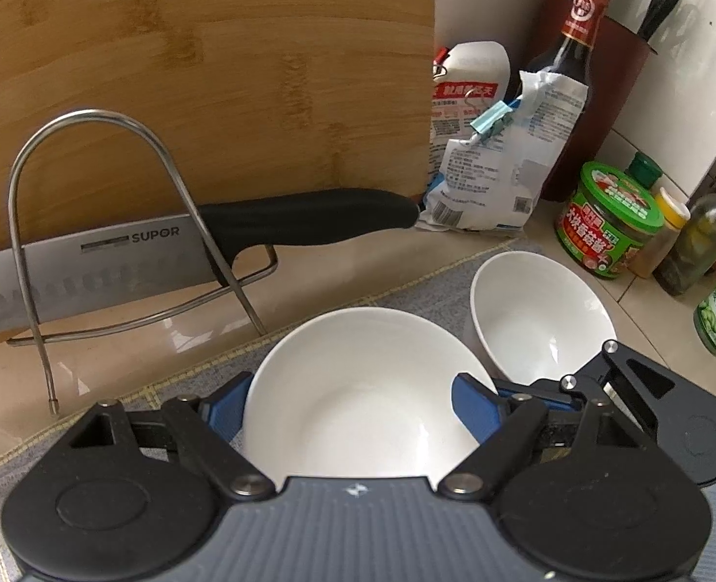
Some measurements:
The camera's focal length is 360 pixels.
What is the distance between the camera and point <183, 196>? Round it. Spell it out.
thirteen centimetres

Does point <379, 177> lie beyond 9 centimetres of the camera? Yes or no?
yes

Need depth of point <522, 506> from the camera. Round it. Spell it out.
five centimetres

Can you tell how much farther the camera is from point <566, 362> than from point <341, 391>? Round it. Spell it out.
five centimetres

